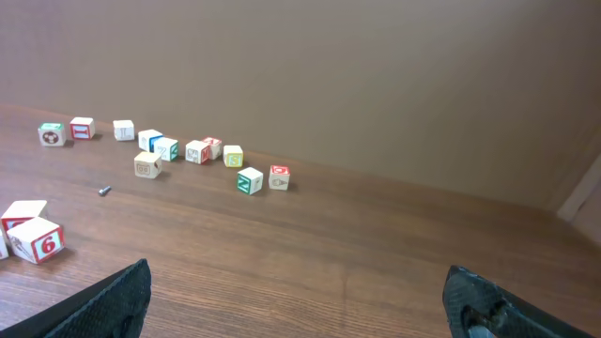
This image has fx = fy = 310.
Operator: How far is the surface at (117, 85) away from the surface at (269, 36)? Reply in plain English.
Robot: approx 12.6 inches
Operator: What distance is the surface at (53, 111) from the camera at? Reply in plain English.
Robot: Around 24.9 inches.
Operator: Length of the straight line joining the surface at (423, 136) and the surface at (53, 111)? Reply in plain English.
Robot: That's roughly 30.0 inches.
Operator: Which one is less deep in the scene, the surface at (129, 276) or the surface at (516, 95)? Reply in plain English.
Robot: The surface at (129, 276), by the look of it.
Operator: Need depth of the surface at (323, 109) from the camera. Reply in plain English.
Robot: 23.3 inches, roughly.
Operator: I need the actual distance from the surface at (516, 95) to the surface at (323, 109), not the on-screen one. Reply in plain English.
Robot: Looks like 14.0 inches.
